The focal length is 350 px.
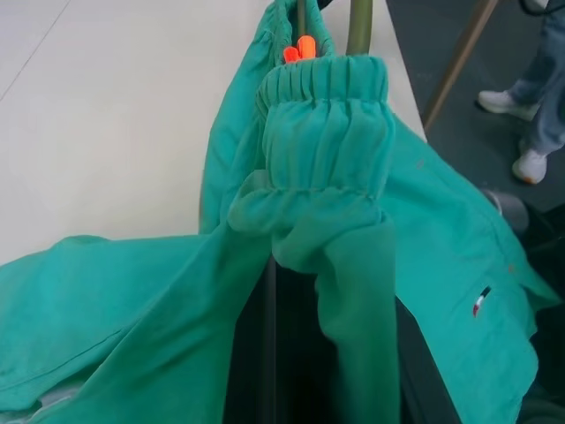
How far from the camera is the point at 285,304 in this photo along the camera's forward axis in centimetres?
6.5

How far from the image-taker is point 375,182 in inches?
2.44

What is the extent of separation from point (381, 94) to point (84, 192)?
24.1 cm

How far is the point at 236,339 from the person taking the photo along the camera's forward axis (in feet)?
0.209

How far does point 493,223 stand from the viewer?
0.171 m

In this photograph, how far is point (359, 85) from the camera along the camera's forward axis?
6.8 centimetres

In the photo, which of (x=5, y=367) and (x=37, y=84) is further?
(x=37, y=84)

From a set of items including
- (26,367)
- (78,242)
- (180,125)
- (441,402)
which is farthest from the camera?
(180,125)

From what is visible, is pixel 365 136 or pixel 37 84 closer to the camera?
pixel 365 136

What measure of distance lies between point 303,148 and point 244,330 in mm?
35

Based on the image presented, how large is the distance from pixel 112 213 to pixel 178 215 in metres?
0.046

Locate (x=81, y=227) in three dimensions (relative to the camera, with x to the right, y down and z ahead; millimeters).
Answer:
(-134, 9, 230)

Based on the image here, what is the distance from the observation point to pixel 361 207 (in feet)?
0.198

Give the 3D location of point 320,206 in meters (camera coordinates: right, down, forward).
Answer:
(0.007, -0.001, 0.061)

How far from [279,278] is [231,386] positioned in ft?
0.066

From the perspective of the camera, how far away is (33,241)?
0.738 feet

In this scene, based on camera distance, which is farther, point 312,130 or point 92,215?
point 92,215

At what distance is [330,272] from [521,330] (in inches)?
5.38

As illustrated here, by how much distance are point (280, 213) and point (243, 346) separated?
0.025 meters

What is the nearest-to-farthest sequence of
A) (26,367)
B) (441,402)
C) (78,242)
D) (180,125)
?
(441,402)
(26,367)
(78,242)
(180,125)

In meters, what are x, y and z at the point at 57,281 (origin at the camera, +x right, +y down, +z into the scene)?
(-0.101, 0.030, 0.154)

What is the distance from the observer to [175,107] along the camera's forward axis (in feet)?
0.972

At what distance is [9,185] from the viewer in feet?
0.817
